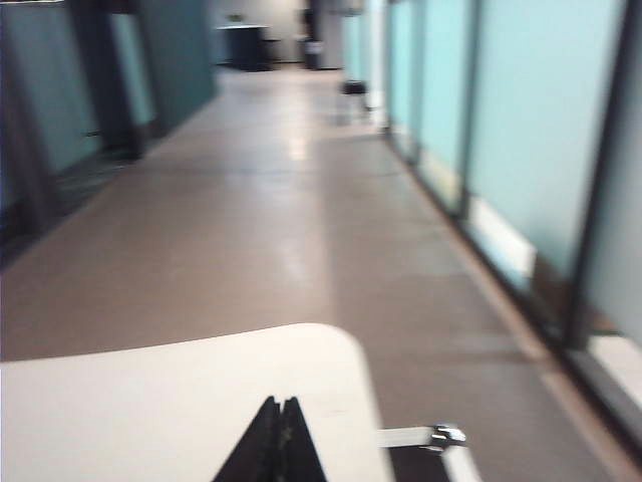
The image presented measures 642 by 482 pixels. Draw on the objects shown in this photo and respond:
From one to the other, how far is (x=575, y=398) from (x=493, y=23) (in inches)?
58.15

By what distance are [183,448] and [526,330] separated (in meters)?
1.57

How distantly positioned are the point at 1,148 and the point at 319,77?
226.20 inches

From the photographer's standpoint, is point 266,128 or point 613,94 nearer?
point 613,94

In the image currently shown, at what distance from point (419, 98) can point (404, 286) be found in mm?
1670

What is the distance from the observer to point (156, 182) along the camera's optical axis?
11.105 feet

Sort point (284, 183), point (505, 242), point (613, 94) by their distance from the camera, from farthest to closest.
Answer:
point (284, 183) > point (505, 242) > point (613, 94)

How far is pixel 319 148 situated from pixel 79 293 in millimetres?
2640

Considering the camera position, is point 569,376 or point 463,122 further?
point 463,122

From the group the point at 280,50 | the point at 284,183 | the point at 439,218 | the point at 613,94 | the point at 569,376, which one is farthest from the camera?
the point at 280,50

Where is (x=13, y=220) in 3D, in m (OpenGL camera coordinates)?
(-1.586, 0.097, -2.319)

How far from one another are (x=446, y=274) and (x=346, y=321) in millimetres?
572

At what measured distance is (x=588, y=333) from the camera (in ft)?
4.82

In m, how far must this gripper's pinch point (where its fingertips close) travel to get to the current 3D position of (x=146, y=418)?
0.28

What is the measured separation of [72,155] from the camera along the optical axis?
2.98 metres

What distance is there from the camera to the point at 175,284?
6.629 feet

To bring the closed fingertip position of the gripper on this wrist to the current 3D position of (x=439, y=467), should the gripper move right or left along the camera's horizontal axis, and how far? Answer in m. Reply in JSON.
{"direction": "right", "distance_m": 0.144}

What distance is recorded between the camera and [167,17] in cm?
484.2

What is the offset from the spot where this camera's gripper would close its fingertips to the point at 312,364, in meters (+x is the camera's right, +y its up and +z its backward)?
(-0.003, -0.067, -0.287)

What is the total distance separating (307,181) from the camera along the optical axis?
10.833ft

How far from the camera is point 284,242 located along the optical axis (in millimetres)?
2383

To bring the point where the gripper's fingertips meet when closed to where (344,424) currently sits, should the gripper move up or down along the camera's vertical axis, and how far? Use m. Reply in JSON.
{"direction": "down", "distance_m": 0.093}

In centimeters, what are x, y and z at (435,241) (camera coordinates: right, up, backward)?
(56.1, -1.0, -234.7)

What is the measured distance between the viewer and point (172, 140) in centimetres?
467.4

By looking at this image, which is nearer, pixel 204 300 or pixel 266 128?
pixel 204 300

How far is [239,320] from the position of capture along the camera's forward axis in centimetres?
175.3

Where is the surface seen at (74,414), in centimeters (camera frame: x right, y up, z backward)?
(-18.7, -12.9, -34.0)
